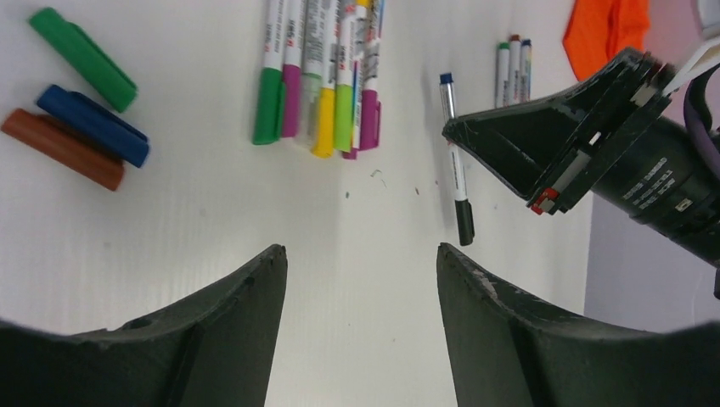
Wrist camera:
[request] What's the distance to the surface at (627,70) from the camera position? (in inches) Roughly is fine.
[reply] 7
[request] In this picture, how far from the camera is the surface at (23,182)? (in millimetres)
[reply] 142
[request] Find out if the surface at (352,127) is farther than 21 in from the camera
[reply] no
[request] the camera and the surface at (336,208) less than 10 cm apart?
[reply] no
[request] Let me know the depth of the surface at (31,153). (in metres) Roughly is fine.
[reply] 0.14
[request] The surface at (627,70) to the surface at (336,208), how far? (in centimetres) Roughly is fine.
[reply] 18
